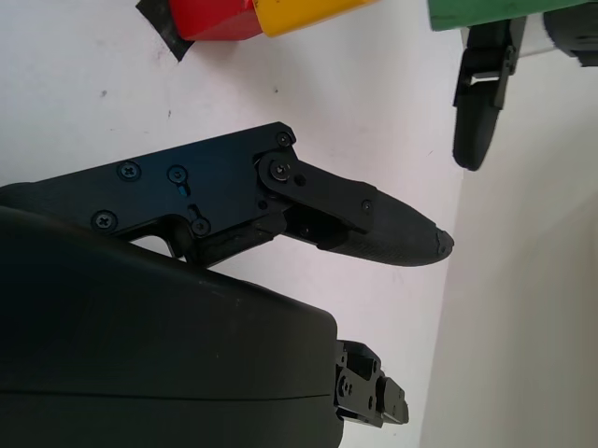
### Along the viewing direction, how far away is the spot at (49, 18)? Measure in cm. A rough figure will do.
roughly 14 centimeters

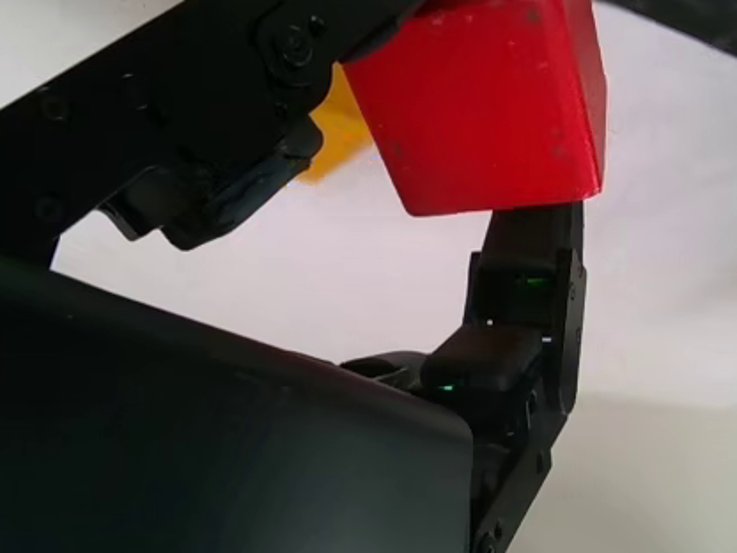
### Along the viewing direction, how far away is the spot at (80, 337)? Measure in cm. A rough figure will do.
roughly 6 centimeters

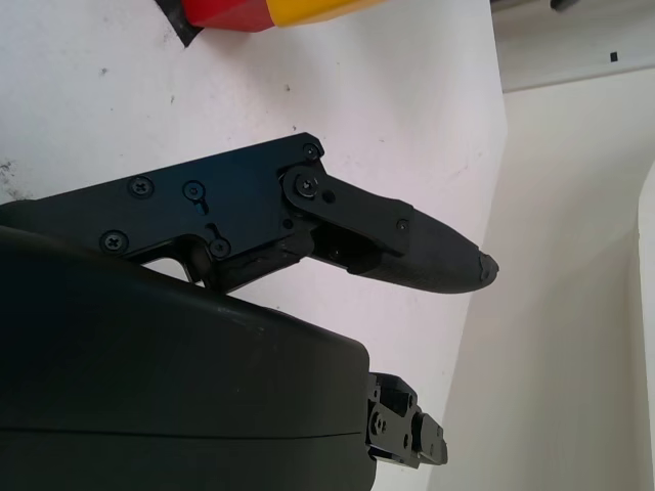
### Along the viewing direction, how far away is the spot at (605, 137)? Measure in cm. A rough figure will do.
roughly 107 centimeters

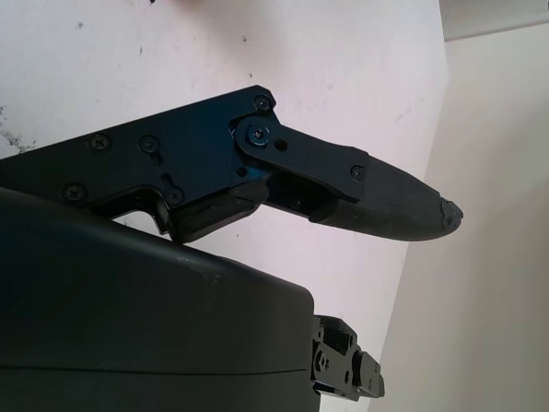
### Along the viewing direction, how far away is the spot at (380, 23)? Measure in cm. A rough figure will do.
roughly 50 centimeters

